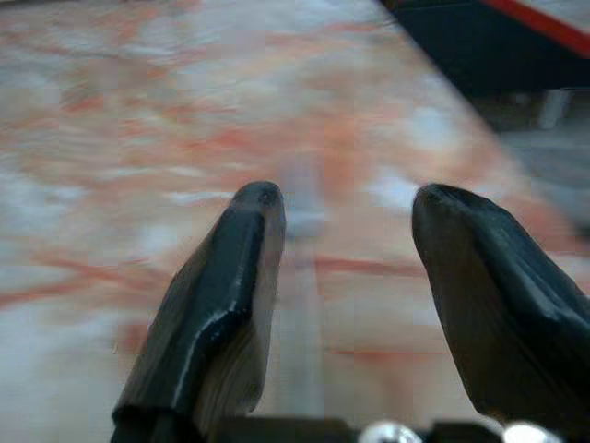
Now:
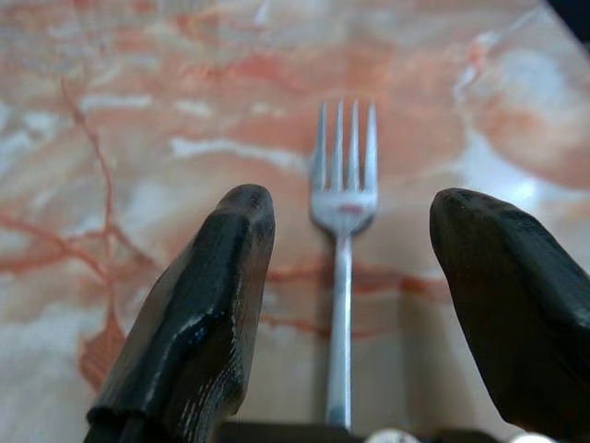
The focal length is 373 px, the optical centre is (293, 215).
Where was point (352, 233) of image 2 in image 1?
moved
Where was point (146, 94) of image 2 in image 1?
[147, 165]
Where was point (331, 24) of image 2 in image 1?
[283, 103]
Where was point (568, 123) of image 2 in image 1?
[452, 153]
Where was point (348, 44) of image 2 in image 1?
[296, 116]
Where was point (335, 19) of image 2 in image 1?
[286, 99]
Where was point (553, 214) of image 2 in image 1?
hidden
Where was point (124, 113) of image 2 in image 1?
[132, 180]
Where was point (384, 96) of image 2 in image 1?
[325, 148]
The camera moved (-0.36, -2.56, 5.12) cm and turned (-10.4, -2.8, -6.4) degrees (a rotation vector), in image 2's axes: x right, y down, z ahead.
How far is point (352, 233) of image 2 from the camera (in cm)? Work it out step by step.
Match in image 1: it moved, so can't triangulate
Depth ~ 12.0 cm
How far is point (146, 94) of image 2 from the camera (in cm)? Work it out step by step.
Match in image 1: (147, 165)
Lens distortion: small
Without the rotation = (147, 165) rotated by (10.4, 2.8, 6.4) degrees = (172, 79)
Disparity in x = 172 - 146 = 26 px
Pixels from centre = 172 - 293 = -121 px
Depth = (focal length * move right - pixels from centre * move ahead) / disparity = (373 * (-0.36) - (-121) * 5.12) / 26 = (-134.28 - (-619.52)) / 26 = 485.24 / 26 = 18.7 cm
